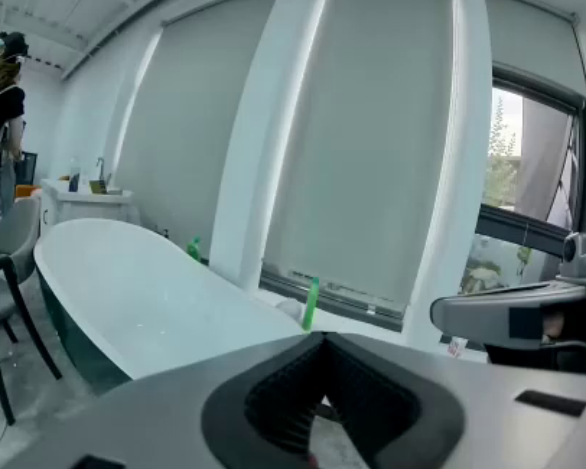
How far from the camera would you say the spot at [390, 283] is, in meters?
0.894 m
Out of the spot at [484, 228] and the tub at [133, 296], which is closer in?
the spot at [484, 228]
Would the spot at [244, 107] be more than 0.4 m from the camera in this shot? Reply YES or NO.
YES
